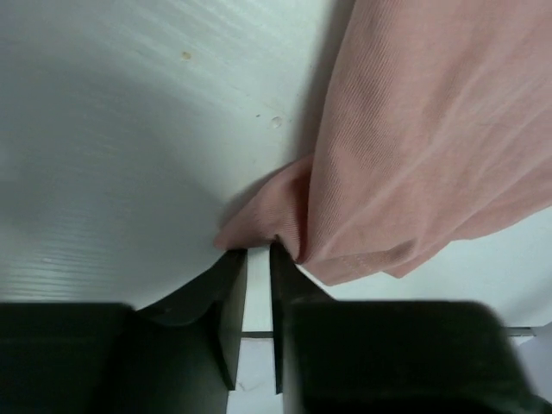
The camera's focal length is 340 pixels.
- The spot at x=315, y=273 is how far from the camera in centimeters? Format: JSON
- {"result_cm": 17.0}
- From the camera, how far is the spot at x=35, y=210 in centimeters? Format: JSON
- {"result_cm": 10.2}
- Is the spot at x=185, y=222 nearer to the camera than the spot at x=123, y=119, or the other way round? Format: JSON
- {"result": "spot at x=123, y=119"}
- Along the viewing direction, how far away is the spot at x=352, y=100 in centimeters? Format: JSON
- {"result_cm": 9.8}
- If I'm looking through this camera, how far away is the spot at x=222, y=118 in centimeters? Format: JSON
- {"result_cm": 10.1}
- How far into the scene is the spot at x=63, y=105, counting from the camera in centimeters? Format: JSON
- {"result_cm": 8.3}
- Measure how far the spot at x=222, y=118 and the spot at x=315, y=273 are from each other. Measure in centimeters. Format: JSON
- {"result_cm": 9.8}
